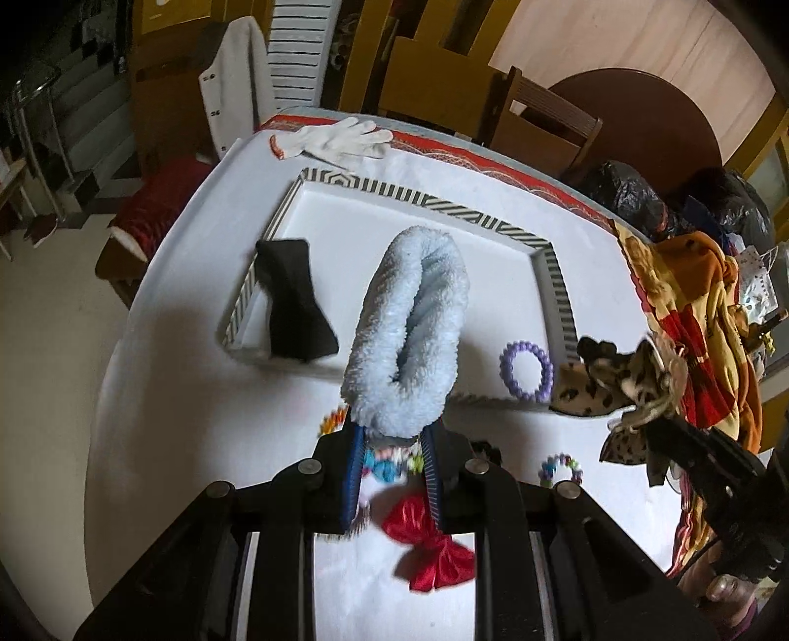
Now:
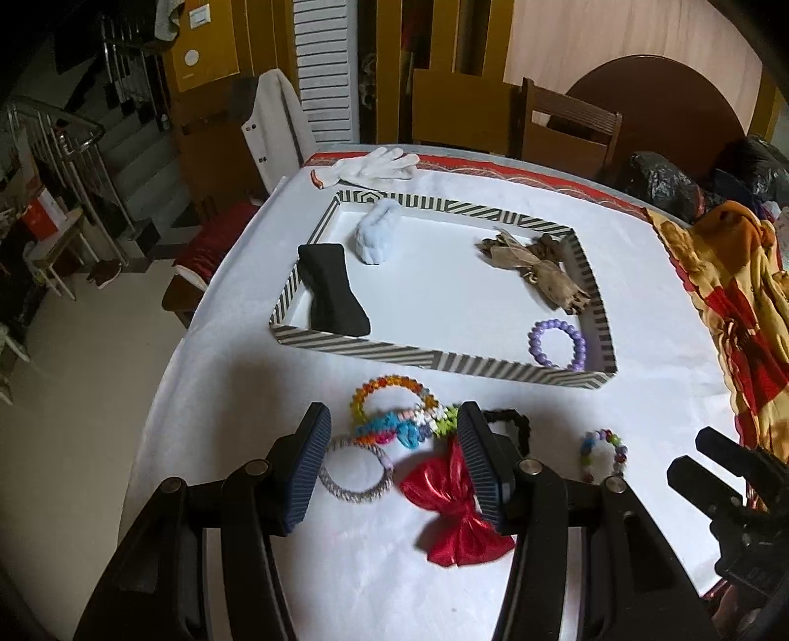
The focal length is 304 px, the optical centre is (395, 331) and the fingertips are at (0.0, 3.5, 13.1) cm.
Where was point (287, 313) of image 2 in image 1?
[241, 325]
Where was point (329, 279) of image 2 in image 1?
[292, 287]
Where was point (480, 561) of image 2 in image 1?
[456, 583]
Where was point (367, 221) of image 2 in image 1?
[333, 206]
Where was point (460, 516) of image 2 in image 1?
[439, 550]
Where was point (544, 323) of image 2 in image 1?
[516, 344]
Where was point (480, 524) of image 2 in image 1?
[457, 555]
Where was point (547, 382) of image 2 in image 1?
[515, 409]
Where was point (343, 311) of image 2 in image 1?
[308, 329]
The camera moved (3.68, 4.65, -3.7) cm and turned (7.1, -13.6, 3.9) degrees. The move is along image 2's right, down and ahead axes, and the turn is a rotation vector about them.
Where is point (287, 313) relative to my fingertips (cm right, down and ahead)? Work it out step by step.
In image 1: (241, 325)
Lens distortion: small
With the camera's turn undone = (241, 325) rotated by (-7.1, 13.6, -3.9) degrees = (324, 369)
Parallax in y = 369 - 313 = 56 px
Pixels from centre = 369 - 331 = 38 px
Depth = (focal length × move down - pixels from centre × move ahead) / parallax = (304 × 4.65 - 38 × (-3.7)) / 56 = (1413.6 - (-140.6)) / 56 = 1554.2 / 56 = 27.8 cm
Right of the camera ≈ -10.3 cm
Down from the camera ≈ -1.6 cm
From the fingertips = (right, down, depth) - fingertips = (-10.3, -1.6, 27.8) - (0.0, 3.5, 13.1) = (-10.3, -5.1, 14.7) cm
If I closed now, would that point be between the fingertips? no
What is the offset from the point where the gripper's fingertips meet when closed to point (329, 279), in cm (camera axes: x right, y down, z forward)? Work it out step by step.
In image 1: (292, 287)
Lens distortion: small
With the camera's turn undone = (292, 287) rotated by (-7.1, 13.6, -3.9) degrees = (367, 331)
Parallax in y = 331 - 279 = 52 px
Pixels from centre = 331 - 331 = 0 px
Depth = (focal length × move down - pixels from centre × move ahead) / parallax = (304 × 4.65 - 0 × (-3.7)) / 52 = (1413.6 - 0) / 52 = 1413.6 / 52 = 27.2 cm
Right of the camera ≈ -6.1 cm
Down from the camera ≈ -4.7 cm
From the fingertips = (right, down, depth) - fingertips = (-6.1, -4.7, 27.2) - (0.0, 3.5, 13.1) = (-6.1, -8.2, 14.1) cm
If I closed now, would that point be between the fingertips? no
